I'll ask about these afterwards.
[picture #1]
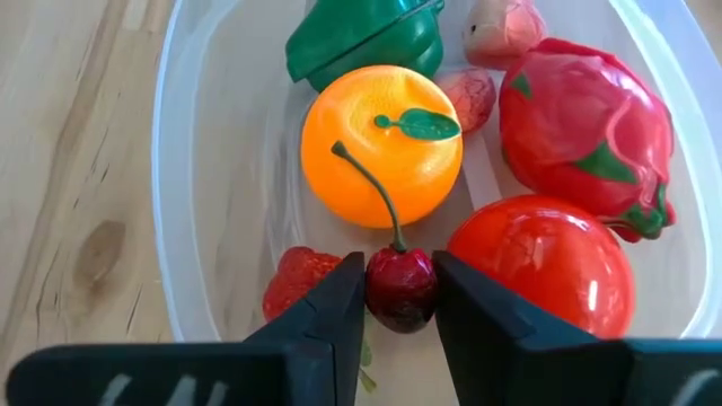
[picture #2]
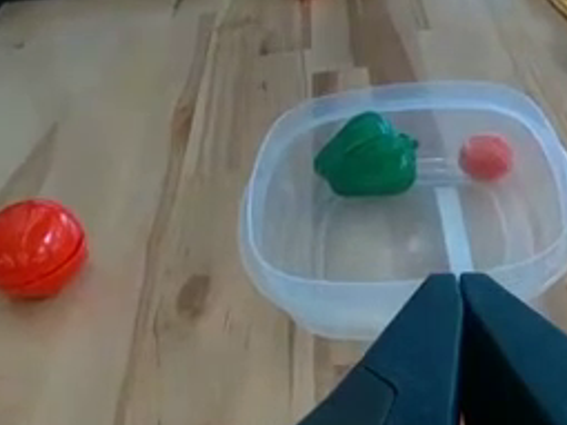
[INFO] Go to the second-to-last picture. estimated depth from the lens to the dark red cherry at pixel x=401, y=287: 9.2 cm.
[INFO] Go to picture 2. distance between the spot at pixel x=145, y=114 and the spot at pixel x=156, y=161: 6.4 cm.
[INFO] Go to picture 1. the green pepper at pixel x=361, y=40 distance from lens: 13.4 cm.
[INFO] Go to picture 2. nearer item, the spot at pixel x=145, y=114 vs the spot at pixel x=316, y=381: The spot at pixel x=316, y=381.
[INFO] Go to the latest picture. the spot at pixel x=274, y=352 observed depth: 36.2 cm.
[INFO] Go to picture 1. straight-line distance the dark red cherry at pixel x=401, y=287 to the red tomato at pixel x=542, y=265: 4.3 cm.
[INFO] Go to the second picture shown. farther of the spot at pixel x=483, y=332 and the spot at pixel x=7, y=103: The spot at pixel x=7, y=103.
